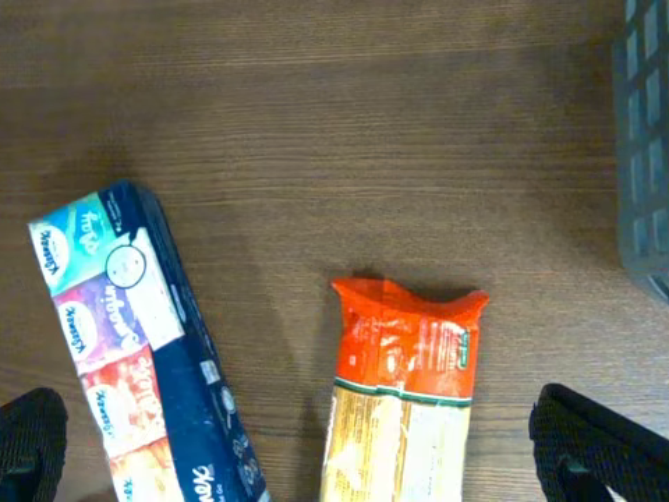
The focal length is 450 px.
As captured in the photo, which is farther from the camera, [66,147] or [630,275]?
[66,147]

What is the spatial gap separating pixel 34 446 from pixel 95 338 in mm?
220

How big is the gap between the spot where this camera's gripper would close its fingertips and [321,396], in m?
0.221

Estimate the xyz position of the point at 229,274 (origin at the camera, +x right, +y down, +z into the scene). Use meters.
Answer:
(-0.077, 0.017, 0.325)

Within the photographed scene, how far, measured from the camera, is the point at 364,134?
1.073 feet

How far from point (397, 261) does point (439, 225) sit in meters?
0.038

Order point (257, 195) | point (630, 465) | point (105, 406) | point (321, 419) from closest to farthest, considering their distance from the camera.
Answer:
point (630, 465) → point (105, 406) → point (321, 419) → point (257, 195)

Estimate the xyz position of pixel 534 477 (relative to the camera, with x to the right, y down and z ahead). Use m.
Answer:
(0.037, 0.042, 0.085)

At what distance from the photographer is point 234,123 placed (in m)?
0.340

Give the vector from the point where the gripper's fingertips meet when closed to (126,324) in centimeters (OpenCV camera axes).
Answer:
(-12.2, 1.1, 17.6)

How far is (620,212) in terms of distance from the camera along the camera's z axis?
28.9cm

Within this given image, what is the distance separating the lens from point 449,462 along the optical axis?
0.871 feet

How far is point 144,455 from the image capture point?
25.9 centimetres

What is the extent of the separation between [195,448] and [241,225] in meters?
0.152

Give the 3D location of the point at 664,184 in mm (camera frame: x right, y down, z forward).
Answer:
(157, -32, 222)

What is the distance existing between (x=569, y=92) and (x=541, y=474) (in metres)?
0.297

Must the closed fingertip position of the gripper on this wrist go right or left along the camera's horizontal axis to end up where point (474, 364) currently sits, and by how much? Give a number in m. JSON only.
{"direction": "right", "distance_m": 0.090}

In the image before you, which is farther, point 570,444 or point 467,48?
point 467,48

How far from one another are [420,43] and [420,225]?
0.439 feet

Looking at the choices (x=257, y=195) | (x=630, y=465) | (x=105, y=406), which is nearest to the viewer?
(x=630, y=465)

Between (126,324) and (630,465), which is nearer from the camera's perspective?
(630,465)

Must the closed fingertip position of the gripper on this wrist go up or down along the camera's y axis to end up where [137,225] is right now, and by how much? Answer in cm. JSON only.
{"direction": "up", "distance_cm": 5.0}

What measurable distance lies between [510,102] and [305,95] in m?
0.145

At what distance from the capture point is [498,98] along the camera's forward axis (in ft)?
1.048

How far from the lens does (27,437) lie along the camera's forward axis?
0.074 m

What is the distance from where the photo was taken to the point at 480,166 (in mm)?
314

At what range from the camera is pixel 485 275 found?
0.305 m
